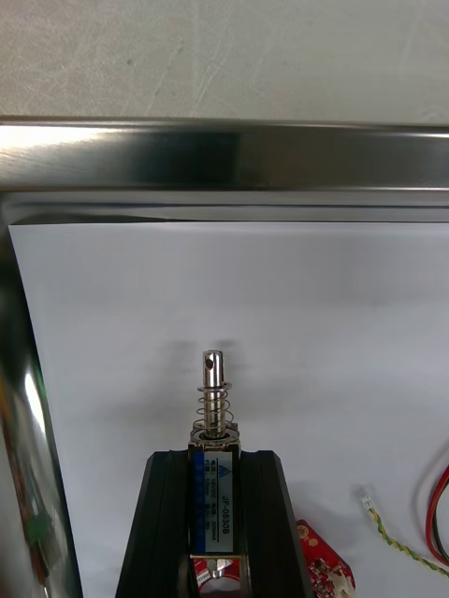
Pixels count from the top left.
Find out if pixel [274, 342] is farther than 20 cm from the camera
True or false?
false
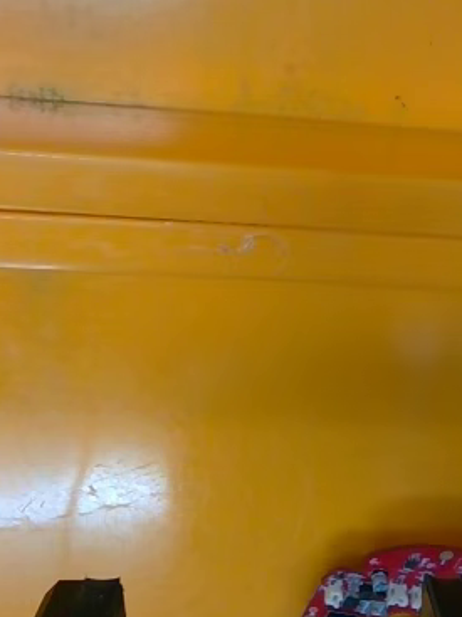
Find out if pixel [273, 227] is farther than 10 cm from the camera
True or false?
true
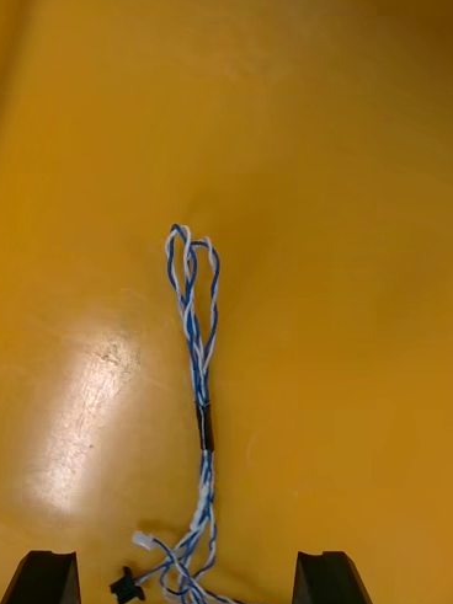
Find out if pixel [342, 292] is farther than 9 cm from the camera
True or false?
true
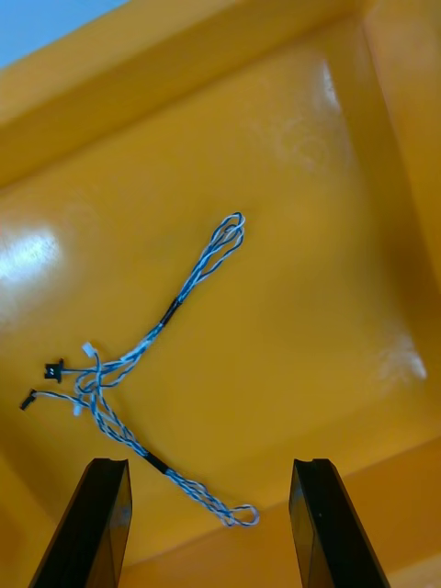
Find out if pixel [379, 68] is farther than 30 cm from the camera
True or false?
false
